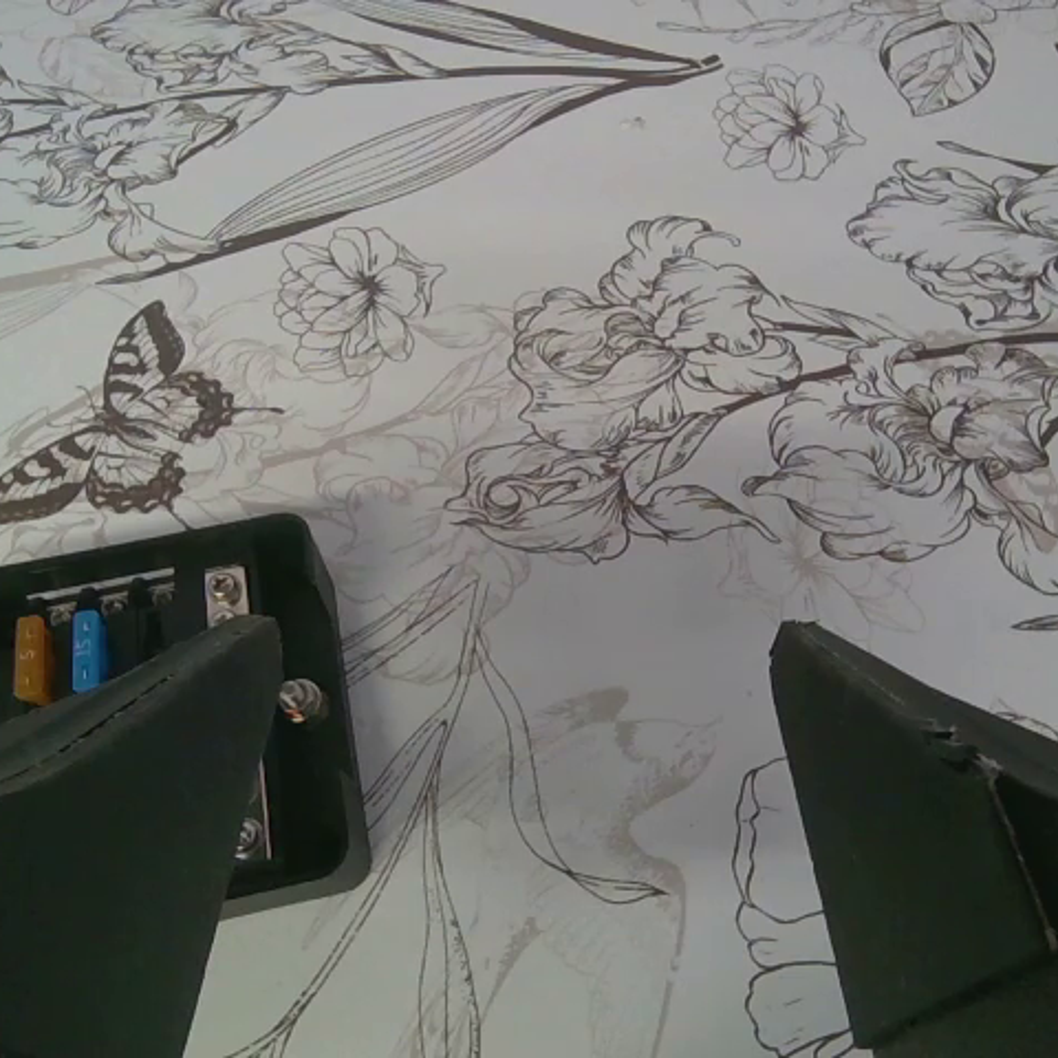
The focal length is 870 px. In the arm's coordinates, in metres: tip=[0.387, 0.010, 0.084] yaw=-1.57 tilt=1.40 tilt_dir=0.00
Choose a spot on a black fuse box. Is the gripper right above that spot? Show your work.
Black fuse box: at (162, 589)
Where the gripper would land: (508, 759)
Error right in the picture ≈ -0.084 m
Error up in the picture ≈ 0.032 m
Picture right, in the arm's axes = (cos(yaw), sin(yaw)) = (cos(-1.57), sin(-1.57)) = (0.001, -1.000)
Picture up, in the arm's axes = (-sin(yaw), cos(yaw)) = (1.000, 0.001)
Move = error right * picture right + error up * picture up = -0.084 * (0.001, -1.000) + 0.032 * (1.000, 0.001) = (0.032, 0.084) m
New position = tip + move = (0.387, 0.010) + (0.032, 0.084) = (0.419, 0.094) m
Distance to move = sqrt(0.032^2 + 0.084^2) = 0.090 m
Lined up (within 0.02 m)? 0.090 >= 0.02, so no
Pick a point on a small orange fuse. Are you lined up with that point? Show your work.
Small orange fuse: at (34, 662)
Where the gripper would land: (508, 759)
Error right in the picture ≈ -0.106 m
Error up in the picture ≈ 0.011 m
Picture right, in the arm's axes = (cos(yaw), sin(yaw)) = (cos(-1.57), sin(-1.57)) = (0.001, -1.000)
Picture up, in the arm's axes = (-sin(yaw), cos(yaw)) = (1.000, 0.001)
Move = error right * picture right + error up * picture up = -0.106 * (0.001, -1.000) + 0.011 * (1.000, 0.001) = (0.011, 0.106) m
New position = tip + move = (0.387, 0.010) + (0.011, 0.106) = (0.398, 0.116) m
Distance to move = sqrt(0.011^2 + 0.106^2) = 0.107 m
Lined up (within 0.02 m)? 0.107 >= 0.02, so no
